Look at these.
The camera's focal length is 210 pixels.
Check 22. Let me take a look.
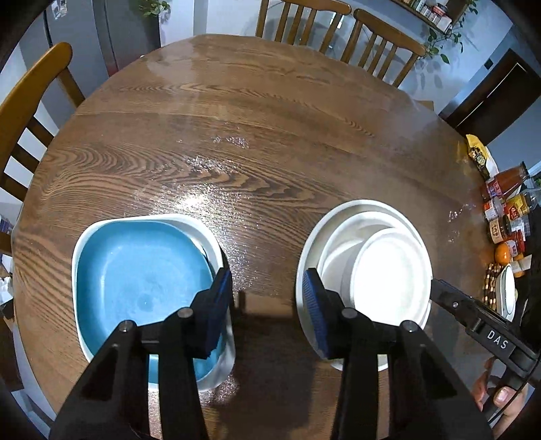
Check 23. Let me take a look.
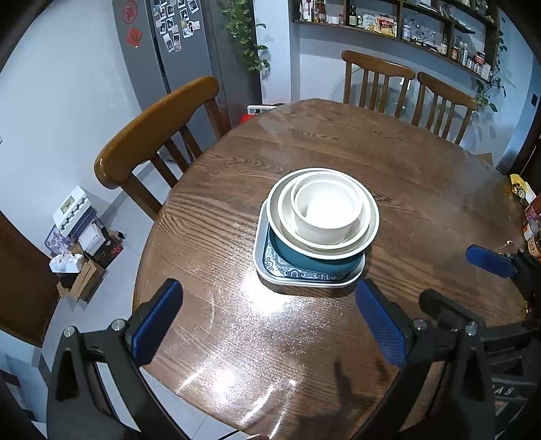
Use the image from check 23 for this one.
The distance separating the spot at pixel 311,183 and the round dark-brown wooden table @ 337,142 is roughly 26.2 centimeters.
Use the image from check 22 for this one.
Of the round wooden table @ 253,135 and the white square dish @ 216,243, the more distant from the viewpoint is the round wooden table.
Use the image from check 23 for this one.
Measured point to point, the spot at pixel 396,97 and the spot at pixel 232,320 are 149.6 centimeters apart.
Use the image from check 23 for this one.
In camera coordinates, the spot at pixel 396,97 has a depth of 100.2 centimeters.
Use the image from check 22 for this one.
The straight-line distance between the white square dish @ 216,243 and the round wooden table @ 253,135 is 14.7 centimeters.
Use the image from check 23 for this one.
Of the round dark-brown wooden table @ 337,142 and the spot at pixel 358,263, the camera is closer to the spot at pixel 358,263.
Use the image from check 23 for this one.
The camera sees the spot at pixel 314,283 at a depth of 23.7 centimeters.
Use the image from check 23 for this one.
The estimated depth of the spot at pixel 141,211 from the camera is 141.1 centimeters.
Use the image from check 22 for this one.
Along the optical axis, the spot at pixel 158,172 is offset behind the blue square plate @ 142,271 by 4.9 centimeters.
